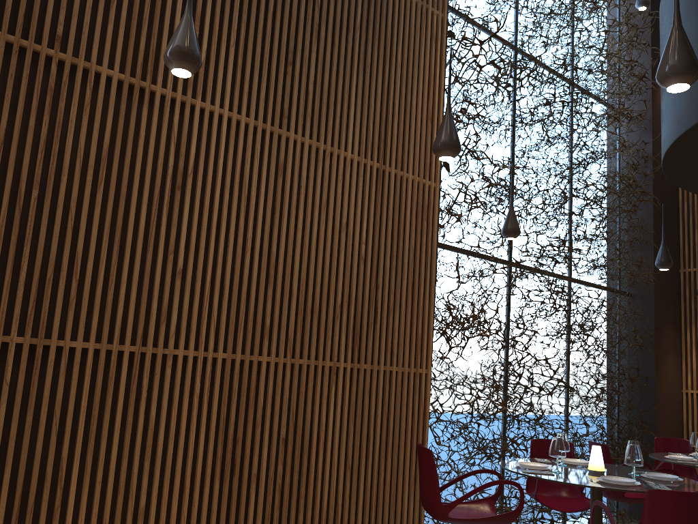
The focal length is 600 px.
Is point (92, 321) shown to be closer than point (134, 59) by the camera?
Yes

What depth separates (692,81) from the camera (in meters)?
2.90

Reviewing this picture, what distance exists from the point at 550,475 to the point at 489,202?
365 centimetres

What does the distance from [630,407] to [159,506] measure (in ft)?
22.3

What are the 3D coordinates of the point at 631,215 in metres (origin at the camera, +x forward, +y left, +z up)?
(9.67, -4.52, 1.00)

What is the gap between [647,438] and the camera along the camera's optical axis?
28.6 ft

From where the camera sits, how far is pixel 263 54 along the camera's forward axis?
5.15 metres

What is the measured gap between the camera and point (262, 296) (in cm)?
489

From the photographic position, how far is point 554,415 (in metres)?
8.05

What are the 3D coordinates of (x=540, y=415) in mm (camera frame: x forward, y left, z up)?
(7272, -2309, -1646)

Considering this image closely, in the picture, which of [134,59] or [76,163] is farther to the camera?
[134,59]

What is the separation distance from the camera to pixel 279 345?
4.99 m

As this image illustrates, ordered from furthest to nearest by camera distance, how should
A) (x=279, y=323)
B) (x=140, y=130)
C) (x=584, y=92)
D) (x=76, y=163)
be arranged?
1. (x=584, y=92)
2. (x=279, y=323)
3. (x=140, y=130)
4. (x=76, y=163)

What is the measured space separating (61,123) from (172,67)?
55.1 inches

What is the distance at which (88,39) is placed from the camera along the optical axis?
14.0 feet

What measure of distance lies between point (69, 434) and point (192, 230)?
165cm

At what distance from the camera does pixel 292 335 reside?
505cm

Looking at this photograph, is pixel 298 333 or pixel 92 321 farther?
pixel 298 333

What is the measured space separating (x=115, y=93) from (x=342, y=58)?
2.21 m

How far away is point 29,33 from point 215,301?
218 centimetres

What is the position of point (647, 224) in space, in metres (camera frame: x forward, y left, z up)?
(9.44, -4.66, 0.84)

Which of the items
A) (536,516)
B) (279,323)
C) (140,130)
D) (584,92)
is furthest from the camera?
(584,92)

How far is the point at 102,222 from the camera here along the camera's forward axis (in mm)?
4212
